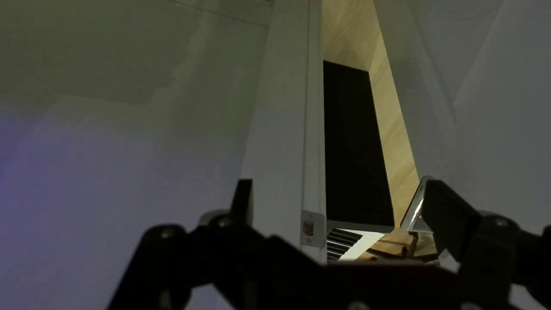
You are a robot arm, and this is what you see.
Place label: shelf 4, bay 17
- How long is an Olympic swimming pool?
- An Olympic swimming pool is 50 metres long.
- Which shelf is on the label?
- Shelf 4
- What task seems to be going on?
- The robot seems to be moving at a partly open door or cabinet, perhaps to open or close it.
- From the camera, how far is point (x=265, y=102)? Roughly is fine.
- 65 centimetres
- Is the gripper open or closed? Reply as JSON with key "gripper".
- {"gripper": "open"}
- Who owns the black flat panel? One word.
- Unknown
